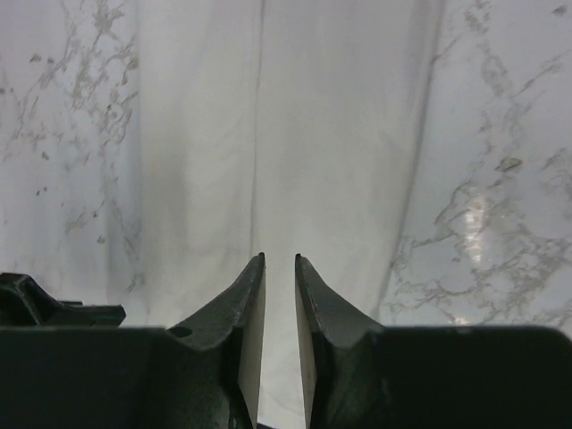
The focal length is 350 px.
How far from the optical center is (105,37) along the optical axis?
295 millimetres

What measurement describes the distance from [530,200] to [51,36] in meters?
0.406

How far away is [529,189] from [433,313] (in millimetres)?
95

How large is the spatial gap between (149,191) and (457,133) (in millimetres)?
241

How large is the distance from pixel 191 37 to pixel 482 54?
7.86 inches

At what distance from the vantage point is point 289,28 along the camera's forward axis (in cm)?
23.6

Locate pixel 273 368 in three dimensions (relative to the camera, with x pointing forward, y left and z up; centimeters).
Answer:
(28.3, 0.9, -12.5)

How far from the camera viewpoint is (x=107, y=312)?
28.1 cm

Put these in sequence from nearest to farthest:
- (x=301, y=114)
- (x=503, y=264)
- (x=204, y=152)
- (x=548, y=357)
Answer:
(x=548, y=357), (x=503, y=264), (x=301, y=114), (x=204, y=152)

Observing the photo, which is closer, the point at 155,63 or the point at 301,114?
the point at 301,114

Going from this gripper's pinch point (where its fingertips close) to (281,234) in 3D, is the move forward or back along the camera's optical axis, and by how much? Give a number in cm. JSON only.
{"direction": "forward", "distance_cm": 11.2}

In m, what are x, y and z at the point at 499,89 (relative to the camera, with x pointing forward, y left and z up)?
(0.197, -0.123, 0.072)

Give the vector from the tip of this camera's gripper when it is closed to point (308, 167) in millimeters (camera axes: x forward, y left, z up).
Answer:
(97, -19, 54)

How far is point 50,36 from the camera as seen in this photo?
1.044 ft

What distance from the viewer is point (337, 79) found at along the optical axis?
22.9 cm

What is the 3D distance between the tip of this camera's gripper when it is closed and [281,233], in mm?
113

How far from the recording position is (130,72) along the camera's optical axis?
29.1cm

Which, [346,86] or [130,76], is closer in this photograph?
[346,86]

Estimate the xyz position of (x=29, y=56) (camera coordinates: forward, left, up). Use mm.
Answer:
(332, 245, 152)

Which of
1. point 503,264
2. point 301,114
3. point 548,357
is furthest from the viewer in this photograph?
point 301,114

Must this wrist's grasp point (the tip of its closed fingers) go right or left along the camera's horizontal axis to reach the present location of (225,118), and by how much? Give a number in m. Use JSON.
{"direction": "left", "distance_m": 0.042}

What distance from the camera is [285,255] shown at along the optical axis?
26.3 cm

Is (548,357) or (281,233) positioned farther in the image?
(281,233)

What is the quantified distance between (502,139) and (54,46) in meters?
0.375

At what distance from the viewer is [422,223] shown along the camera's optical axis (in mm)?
224

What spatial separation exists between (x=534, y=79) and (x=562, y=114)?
0.025 m

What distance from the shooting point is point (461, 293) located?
0.221 meters
